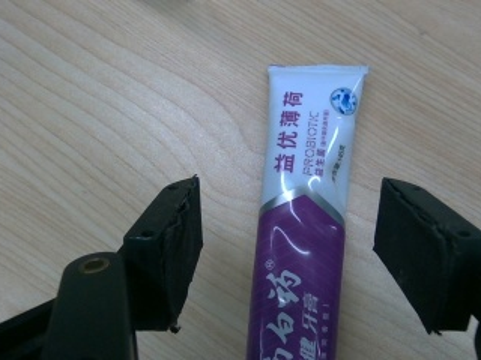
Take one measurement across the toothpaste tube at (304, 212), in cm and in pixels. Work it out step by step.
Actual span ~ 3.3 cm
Edge pixels: (261, 209), (343, 215)
Span in pixels = sqrt((343 - 261)**2 + (215 - 209)**2) = 82 px
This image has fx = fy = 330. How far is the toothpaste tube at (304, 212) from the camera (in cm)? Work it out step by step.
Distance from the camera = focal length * actual span / span in pixels = 330 * 3.3 / 82 = 13.3 cm
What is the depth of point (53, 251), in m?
0.148
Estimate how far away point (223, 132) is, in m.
0.156
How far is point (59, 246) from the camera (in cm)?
14.8
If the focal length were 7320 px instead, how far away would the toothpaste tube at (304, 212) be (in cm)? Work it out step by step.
Distance from the camera = focal length * actual span / span in pixels = 7320 * 3.3 / 82 = 294.6 cm
